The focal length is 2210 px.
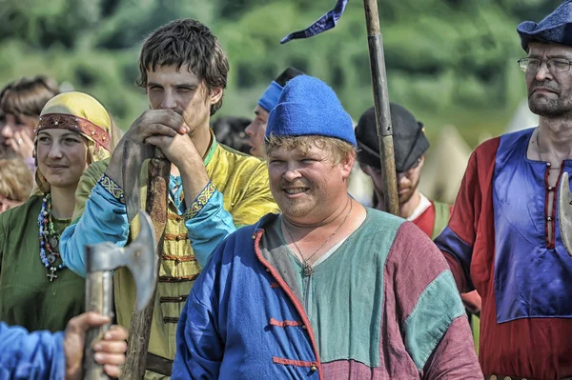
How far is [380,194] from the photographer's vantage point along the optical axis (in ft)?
40.8

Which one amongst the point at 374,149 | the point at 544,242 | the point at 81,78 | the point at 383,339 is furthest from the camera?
the point at 81,78

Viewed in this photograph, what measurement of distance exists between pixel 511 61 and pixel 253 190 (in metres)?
14.6

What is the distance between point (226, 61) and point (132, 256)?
10.4ft

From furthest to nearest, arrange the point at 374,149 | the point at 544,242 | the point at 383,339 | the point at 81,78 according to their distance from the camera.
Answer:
the point at 81,78 → the point at 374,149 → the point at 544,242 → the point at 383,339

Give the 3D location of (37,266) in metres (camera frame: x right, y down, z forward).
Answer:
(-1.09, 0.33, 9.67)

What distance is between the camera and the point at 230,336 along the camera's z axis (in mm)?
7637

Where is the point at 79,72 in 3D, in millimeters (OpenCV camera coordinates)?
(-2174, -1235, 23312)

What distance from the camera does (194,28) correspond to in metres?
9.17

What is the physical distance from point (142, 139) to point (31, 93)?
4801 millimetres

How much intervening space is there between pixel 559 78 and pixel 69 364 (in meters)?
3.44

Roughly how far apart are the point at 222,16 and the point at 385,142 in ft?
45.2

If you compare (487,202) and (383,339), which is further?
(487,202)

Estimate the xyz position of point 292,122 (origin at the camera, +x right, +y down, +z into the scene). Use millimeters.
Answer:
(22, -240, 7840)

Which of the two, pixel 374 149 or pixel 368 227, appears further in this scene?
pixel 374 149

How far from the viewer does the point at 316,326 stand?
24.8ft

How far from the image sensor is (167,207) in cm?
871

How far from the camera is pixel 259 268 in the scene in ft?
25.6

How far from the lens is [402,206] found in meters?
12.4

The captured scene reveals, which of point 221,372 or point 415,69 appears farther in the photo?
point 415,69

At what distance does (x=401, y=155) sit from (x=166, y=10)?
10816mm

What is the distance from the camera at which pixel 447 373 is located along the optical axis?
7.49 meters

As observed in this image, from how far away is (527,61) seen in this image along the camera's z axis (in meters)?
9.43
